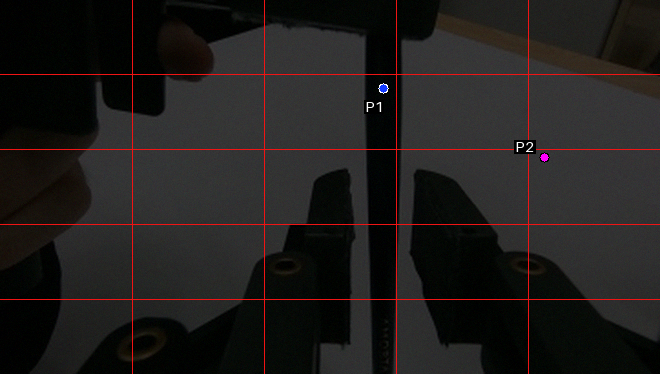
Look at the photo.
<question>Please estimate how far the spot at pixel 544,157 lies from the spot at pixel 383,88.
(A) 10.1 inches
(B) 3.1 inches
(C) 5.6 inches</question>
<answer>A</answer>
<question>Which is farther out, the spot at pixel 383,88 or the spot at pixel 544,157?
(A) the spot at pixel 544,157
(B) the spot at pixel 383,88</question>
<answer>A</answer>
